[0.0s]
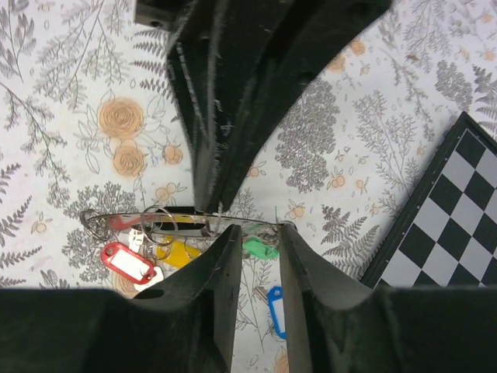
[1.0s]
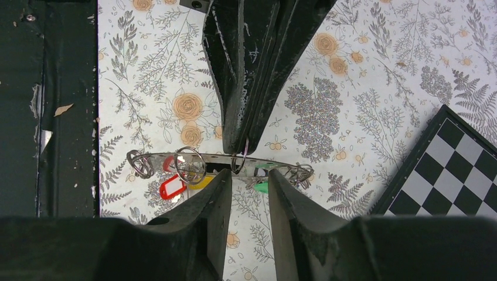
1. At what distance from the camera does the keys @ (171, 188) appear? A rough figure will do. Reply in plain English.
The camera is 0.31 metres from the keys @ (171, 188).
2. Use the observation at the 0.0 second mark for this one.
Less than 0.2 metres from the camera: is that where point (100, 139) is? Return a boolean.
false
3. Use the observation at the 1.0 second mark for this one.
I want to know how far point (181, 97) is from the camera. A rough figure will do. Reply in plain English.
0.35 metres.
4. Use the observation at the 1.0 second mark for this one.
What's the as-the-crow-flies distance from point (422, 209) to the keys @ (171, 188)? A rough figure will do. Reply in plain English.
~0.33 metres
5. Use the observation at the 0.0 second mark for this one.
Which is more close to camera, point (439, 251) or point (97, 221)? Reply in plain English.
Should be point (97, 221).
